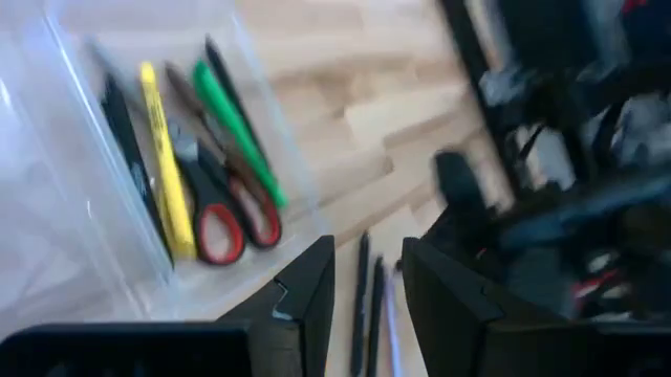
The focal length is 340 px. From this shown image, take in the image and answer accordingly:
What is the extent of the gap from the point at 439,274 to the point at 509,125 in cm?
61.9

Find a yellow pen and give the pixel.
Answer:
[166,157]

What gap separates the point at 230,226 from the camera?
0.27 meters

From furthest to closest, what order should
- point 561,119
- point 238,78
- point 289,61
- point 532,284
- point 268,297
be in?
point 561,119, point 289,61, point 238,78, point 532,284, point 268,297

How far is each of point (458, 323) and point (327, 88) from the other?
0.34m

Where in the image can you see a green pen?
(236, 132)

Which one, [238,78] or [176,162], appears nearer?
[176,162]

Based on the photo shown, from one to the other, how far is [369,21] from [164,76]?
29.0 centimetres

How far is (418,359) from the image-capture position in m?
0.38

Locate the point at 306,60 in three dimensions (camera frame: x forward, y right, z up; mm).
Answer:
(362, -34, 142)

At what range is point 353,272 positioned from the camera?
34.5 cm

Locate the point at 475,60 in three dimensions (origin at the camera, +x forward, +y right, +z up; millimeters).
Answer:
(626, 255, 246)

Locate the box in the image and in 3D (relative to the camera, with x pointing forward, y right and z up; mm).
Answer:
[63, 209], at (208, -171, -11)

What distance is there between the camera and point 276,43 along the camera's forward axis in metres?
0.34

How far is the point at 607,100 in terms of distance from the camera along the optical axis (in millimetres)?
489

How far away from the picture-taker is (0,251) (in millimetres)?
188

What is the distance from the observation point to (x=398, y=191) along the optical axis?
16.45 inches

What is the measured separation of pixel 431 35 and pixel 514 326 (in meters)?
0.58

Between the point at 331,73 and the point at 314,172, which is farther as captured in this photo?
the point at 331,73

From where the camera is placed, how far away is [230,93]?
0.29 metres
